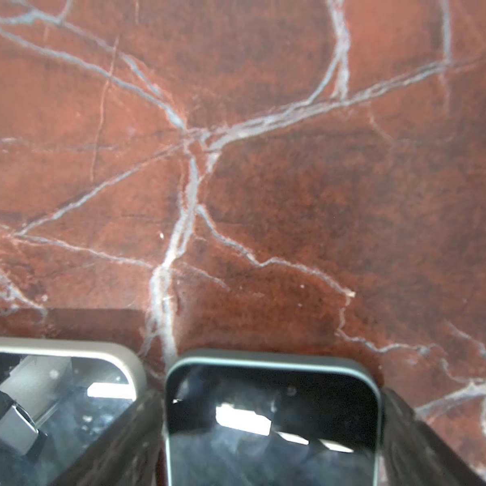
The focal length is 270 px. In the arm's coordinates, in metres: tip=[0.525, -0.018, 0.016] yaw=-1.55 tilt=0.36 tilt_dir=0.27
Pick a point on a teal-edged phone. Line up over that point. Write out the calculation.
Teal-edged phone: pixel (270, 421)
Where the gripper would land: (260, 401)
Offset right in the picture ≈ 0.003 m
Offset up in the picture ≈ -0.003 m
Picture right, in the arm's axes = (cos(yaw), sin(yaw)) = (cos(-1.55), sin(-1.55)) = (0.021, -1.000)
Picture up, in the arm's axes = (-sin(yaw), cos(yaw)) = (1.000, 0.021)
Move = offset right × picture right + offset up × picture up = 0.003 × (0.021, -1.000) + (-0.003) × (1.000, 0.021) = (-0.003, -0.003) m
New position = tip + move = (0.525, -0.018) + (-0.003, -0.003) = (0.522, -0.021) m
Distance to move = √((-0.003)² + (-0.003)²) = 0.004 m
Lined up before moving (within 0.02 m)? 0.004 < 0.02, so yes
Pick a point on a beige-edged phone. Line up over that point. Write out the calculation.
Beige-edged phone: pixel (41, 400)
Where the gripper would land: (260, 401)
Offset right in the picture ≈ -0.078 m
Offset up in the picture ≈ -0.001 m
Picture right, in the arm's axes = (cos(yaw), sin(yaw)) = (cos(-1.55), sin(-1.55)) = (0.021, -1.000)
Picture up, in the arm's axes = (-sin(yaw), cos(yaw)) = (1.000, 0.021)
Move = offset right × picture right + offset up × picture up = -0.078 × (0.021, -1.000) + (-0.001) × (1.000, 0.021) = (-0.003, 0.078) m
New position = tip + move = (0.525, -0.018) + (-0.003, 0.078) = (0.522, 0.060) m
Distance to move = √((-0.003)² + 0.078²) = 0.078 m
Lined up before moving (within 0.02 m)? 0.078 ≥ 0.02, so no
